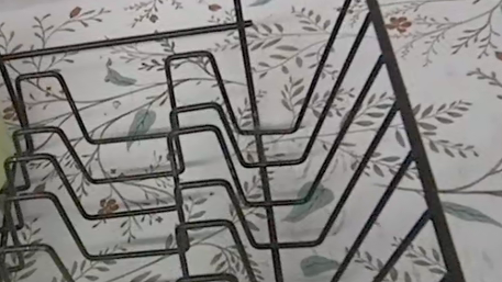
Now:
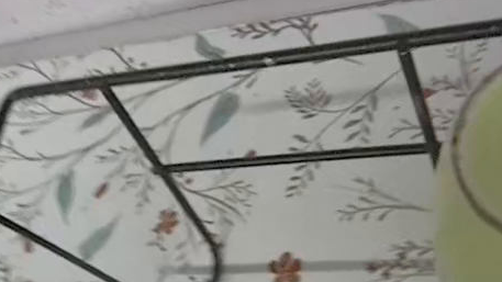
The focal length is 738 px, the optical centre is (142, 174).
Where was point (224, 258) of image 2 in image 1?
out of view
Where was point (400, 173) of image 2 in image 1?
out of view
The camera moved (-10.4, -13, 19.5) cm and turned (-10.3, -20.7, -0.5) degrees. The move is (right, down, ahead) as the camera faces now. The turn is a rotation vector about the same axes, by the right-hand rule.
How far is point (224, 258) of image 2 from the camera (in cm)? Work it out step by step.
Match in image 1: out of view, so can't triangulate
Estimated depth ~ 36.0 cm
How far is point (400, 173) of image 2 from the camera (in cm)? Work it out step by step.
Match in image 1: out of view, so can't triangulate
Estimated depth ~ 33.8 cm
